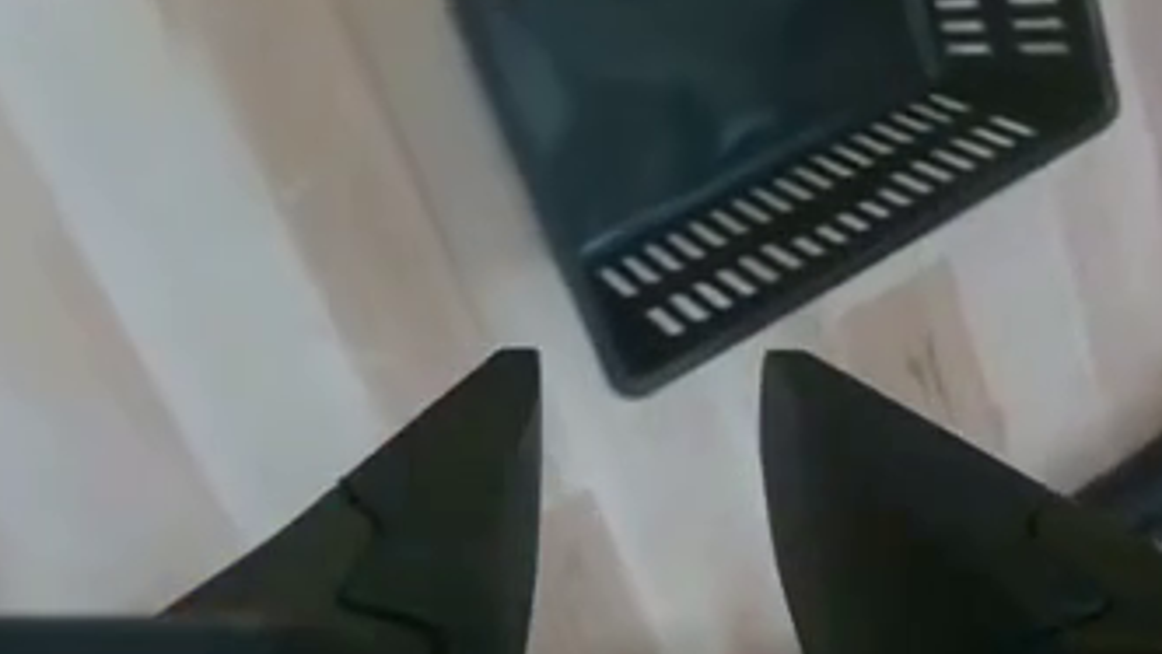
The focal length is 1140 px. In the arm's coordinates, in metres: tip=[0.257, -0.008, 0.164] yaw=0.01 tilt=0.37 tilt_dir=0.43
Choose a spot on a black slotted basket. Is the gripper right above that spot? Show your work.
Black slotted basket: at (789, 33)
Spot straight below the gripper: (338, 126)
Gap right in the picture ≈ 0.124 m
Gap up in the picture ≈ 0.020 m
Picture right, in the arm's axes = (cos(yaw), sin(yaw)) = (cos(0.01), sin(0.01)) = (1.000, 0.010)
Picture up, in the arm's axes = (-sin(yaw), cos(yaw)) = (-0.010, 1.000)
Move = gap right × picture right + gap up × picture up = 0.124 × (1.000, 0.010) + 0.020 × (-0.010, 1.000) = (0.124, 0.021) m
Goal = tip + move = (0.257, -0.008) + (0.124, 0.021) = (0.381, 0.013) m
Distance to move = √(0.124² + 0.021²) = 0.126 m
Lined up (within 0.02 m)? 0.126 ≥ 0.02, so no
